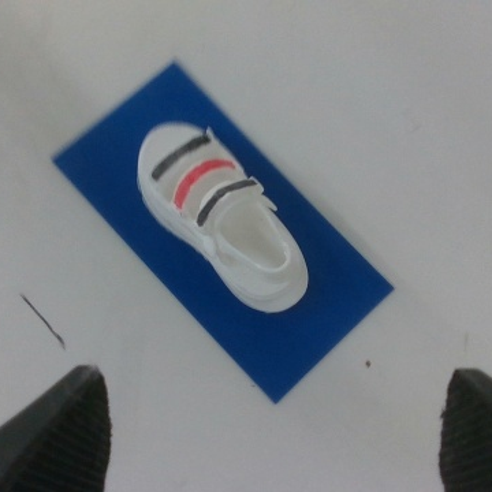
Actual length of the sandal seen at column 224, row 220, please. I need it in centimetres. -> Around 12.9 cm.
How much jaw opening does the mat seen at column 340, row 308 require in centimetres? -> Around 9.9 cm.
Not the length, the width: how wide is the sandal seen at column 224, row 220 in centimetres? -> Around 5.2 cm.
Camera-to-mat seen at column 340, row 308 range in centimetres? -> Around 37.0 cm.
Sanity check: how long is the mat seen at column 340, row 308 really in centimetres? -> Around 19.5 cm.
